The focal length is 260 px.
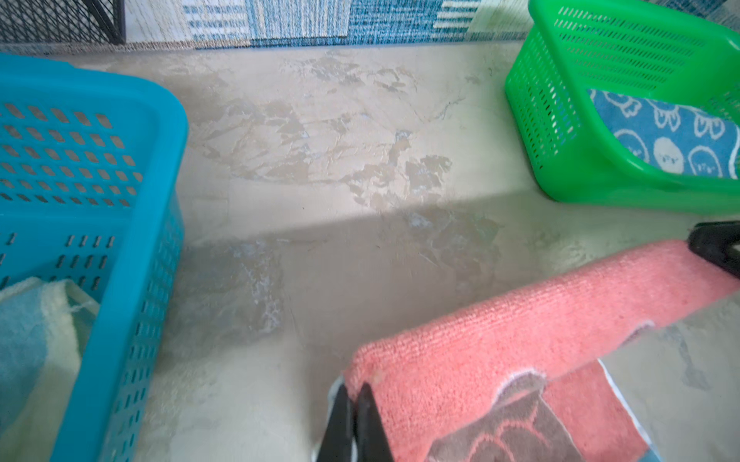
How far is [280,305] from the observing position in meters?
0.208

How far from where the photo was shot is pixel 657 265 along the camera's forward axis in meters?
0.166

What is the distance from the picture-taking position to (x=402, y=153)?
0.958 ft

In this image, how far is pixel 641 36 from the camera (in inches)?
13.88

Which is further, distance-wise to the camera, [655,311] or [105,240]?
[105,240]

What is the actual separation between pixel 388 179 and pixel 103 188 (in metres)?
0.233

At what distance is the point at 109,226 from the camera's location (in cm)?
20.2

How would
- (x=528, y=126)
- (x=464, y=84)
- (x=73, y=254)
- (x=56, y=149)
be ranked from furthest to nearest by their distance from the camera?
(x=464, y=84) → (x=528, y=126) → (x=73, y=254) → (x=56, y=149)

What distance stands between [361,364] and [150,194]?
0.376 ft

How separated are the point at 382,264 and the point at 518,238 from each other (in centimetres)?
15.6

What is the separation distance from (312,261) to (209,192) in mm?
109

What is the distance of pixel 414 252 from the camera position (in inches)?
9.74

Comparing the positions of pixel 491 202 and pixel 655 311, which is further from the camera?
pixel 491 202

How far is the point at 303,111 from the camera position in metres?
0.289

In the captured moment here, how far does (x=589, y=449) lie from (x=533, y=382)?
137 mm

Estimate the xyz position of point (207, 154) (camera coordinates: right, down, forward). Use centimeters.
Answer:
(-14.1, -6.1, 24.7)

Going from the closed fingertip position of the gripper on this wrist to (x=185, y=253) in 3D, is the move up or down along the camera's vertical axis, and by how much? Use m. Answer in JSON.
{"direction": "up", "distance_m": 0.028}

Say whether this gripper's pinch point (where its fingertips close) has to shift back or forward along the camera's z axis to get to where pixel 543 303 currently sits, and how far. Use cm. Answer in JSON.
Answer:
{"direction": "forward", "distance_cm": 4.2}

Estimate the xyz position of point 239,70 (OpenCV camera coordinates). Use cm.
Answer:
(-13.2, -16.3, 29.5)

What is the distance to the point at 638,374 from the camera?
0.797ft

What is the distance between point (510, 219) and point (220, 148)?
311 millimetres

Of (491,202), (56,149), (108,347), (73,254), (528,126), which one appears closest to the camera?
(108,347)

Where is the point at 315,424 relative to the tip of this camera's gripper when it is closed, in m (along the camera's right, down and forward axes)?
(-0.027, 0.082, 0.089)

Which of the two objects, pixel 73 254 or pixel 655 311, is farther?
pixel 73 254

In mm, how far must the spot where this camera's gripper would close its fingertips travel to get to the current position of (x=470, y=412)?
71

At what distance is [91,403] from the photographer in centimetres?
8.7

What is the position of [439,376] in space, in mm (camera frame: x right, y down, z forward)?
(36, 62, 112)
